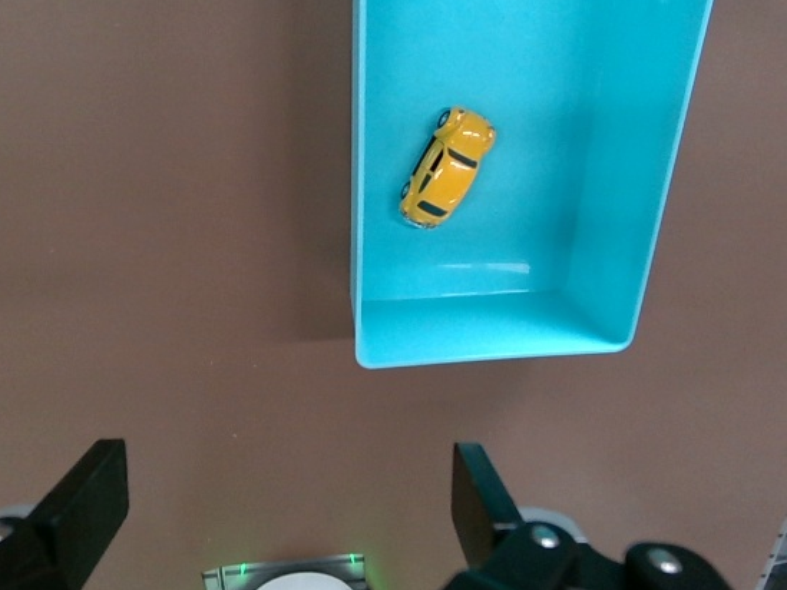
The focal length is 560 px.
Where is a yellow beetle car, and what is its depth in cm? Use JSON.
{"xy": [449, 168], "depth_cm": 46.4}
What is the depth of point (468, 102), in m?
0.482
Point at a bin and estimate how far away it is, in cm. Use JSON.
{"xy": [556, 93], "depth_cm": 48.5}
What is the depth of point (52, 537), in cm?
11.3
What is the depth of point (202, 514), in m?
0.632
